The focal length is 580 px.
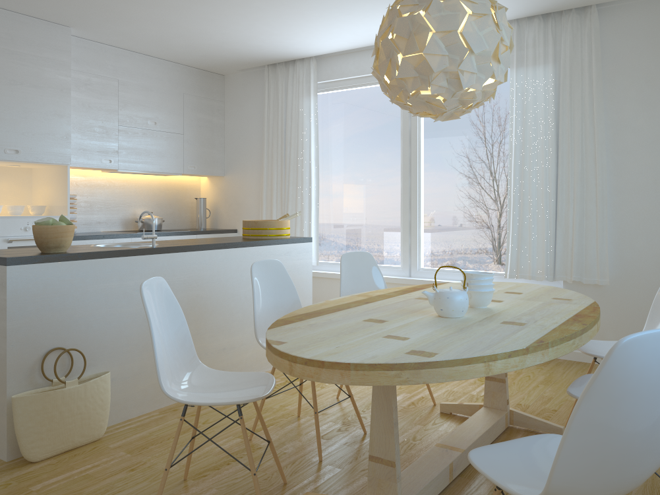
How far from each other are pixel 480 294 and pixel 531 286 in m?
0.91

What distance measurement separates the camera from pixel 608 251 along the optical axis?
14.4 ft

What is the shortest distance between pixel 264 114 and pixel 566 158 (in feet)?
10.2

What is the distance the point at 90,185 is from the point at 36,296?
3091 millimetres

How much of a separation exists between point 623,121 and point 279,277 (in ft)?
9.48

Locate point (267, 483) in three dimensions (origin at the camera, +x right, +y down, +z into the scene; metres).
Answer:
(-0.27, 1.01, 2.57)

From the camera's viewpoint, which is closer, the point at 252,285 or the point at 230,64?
the point at 252,285

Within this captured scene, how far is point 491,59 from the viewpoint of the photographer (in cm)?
243

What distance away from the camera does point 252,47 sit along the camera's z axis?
5.42m

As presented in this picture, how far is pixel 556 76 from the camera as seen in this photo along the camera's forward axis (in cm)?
449

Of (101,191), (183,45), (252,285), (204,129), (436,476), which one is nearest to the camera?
(436,476)

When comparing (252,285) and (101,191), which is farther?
(101,191)

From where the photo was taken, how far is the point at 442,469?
248 cm

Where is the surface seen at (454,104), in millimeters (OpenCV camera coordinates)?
(551, -631, 2544)

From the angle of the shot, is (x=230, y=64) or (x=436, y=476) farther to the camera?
(x=230, y=64)

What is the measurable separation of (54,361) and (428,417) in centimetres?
201

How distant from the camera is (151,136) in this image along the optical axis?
5776mm

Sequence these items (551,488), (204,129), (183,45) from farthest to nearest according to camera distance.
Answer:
(204,129), (183,45), (551,488)

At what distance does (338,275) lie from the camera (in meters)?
5.75

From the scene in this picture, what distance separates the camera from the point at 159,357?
2214 mm

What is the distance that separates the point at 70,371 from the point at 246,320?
1325 mm

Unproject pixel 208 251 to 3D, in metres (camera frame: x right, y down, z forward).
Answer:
(-0.78, 0.02, 3.76)

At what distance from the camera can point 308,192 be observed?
5914mm
